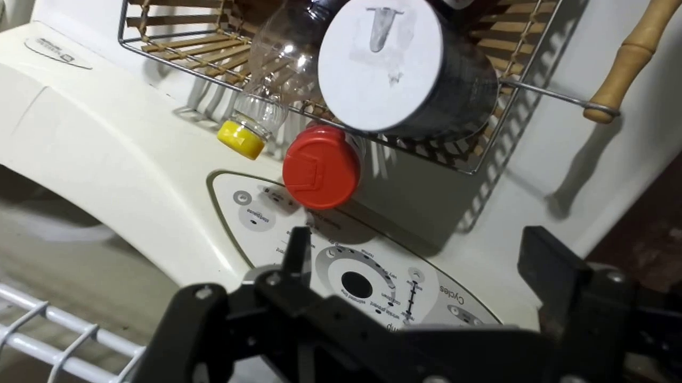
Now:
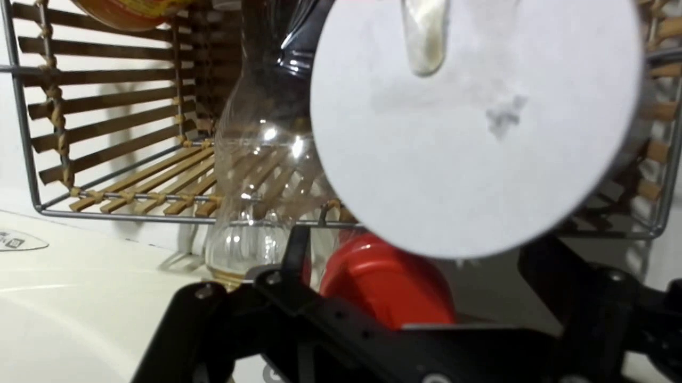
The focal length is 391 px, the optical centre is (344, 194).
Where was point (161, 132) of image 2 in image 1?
[205, 16]
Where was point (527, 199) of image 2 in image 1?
[392, 112]
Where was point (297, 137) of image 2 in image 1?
[302, 55]
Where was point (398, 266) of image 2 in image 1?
[336, 144]
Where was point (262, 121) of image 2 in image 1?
[287, 40]
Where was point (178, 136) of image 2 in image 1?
[215, 23]
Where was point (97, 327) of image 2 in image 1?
[128, 135]
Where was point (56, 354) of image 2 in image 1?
[95, 143]
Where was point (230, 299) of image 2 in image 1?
on the gripper
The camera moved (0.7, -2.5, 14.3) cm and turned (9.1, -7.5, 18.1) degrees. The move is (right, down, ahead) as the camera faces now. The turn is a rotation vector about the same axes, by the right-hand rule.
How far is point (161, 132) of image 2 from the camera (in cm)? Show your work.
Same point in image 1: (205, 16)
Lens distortion: small
Corrected for the turn = (205, 16) rotated by (-9.1, 7.5, -18.1) degrees = (230, 130)
Parallax in x = 230 - 161 = 69 px
Pixels from centre = 230 - 344 = -114 px
Depth = (focal length × move right - pixels from centre × move ahead) / parallax = (391 × 0.7 - (-114) × 14.3) / 69 = (273.7 - (-1630.2)) / 69 = 1903.9 / 69 = 27.6 cm
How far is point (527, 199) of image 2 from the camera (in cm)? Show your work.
Same point in image 1: (392, 112)
Lens distortion: small
Corrected for the turn = (392, 112) rotated by (-9.1, 7.5, -18.1) degrees = (424, 155)
Parallax in x = 424 - 527 = -103 px
Pixels from centre = 424 - 344 = 80 px
Depth = (focal length × move right - pixels from centre × move ahead) / parallax = (391 × 0.7 - 80 × 14.3) / (-103) = (273.7 - 1144) / (-103) = -870.3 / (-103) = 8.4 cm
